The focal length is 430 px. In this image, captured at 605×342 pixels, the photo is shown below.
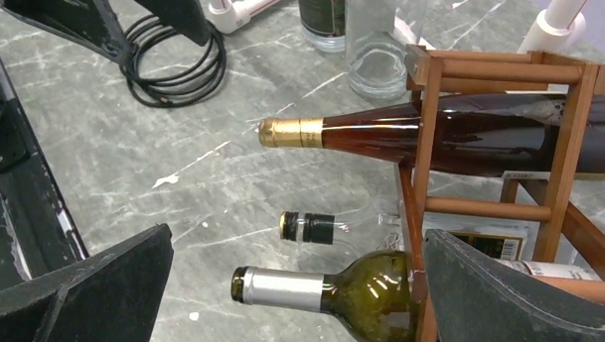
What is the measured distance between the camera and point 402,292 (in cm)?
29.3

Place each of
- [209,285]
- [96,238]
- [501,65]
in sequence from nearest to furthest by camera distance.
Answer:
1. [501,65]
2. [209,285]
3. [96,238]

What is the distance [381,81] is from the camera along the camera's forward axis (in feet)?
1.82

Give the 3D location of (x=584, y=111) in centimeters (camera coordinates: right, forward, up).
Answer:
(19.8, 29.7, 4.2)

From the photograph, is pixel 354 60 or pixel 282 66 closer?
pixel 354 60

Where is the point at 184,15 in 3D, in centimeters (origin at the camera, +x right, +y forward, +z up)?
(-9.7, 35.8, 12.7)

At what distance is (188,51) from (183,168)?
0.655 feet

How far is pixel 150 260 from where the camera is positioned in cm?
13.3

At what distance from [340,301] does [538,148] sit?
0.20 metres

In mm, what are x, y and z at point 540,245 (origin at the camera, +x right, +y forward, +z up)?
(189, 335, -59)

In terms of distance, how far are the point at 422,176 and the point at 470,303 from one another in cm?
23.1

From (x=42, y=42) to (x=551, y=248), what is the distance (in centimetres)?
75.0

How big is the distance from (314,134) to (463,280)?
0.986ft

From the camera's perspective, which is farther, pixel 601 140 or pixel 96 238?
pixel 96 238

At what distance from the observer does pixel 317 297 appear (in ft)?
1.01

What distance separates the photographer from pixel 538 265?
29.4cm

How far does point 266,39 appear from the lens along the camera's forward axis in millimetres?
649

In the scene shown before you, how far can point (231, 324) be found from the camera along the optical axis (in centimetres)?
45.9

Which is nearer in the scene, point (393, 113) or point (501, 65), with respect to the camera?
point (501, 65)

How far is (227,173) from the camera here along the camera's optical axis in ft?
1.79

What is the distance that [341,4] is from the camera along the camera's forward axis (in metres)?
0.54

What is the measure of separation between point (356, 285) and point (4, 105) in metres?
0.59

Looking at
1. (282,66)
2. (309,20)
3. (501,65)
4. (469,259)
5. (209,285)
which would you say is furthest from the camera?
(282,66)
